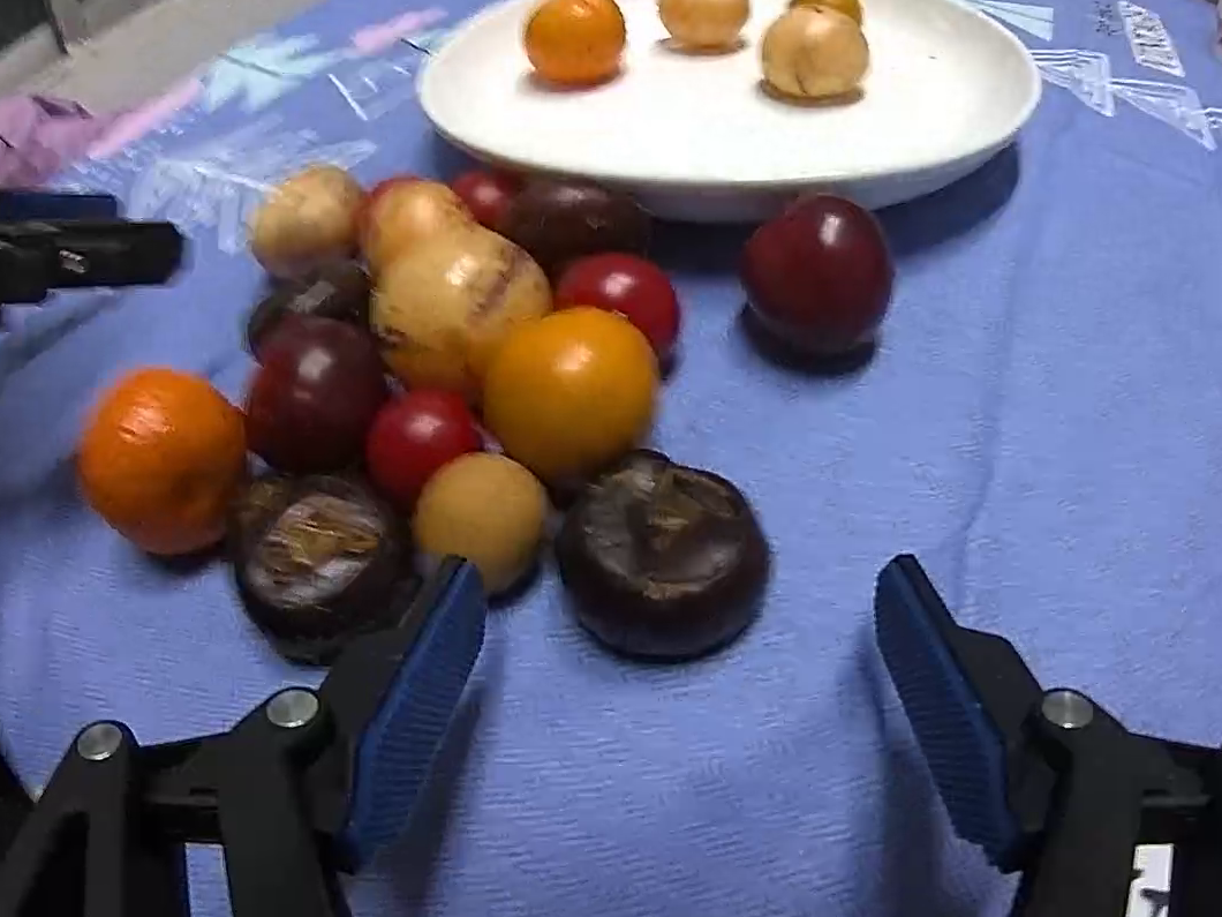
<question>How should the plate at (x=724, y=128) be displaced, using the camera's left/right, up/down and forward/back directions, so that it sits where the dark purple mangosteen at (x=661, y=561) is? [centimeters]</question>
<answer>Left: 2.2 cm, down: 13.4 cm and back: 13.8 cm.</answer>
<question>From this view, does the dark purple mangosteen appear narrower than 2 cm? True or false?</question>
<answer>False.</answer>
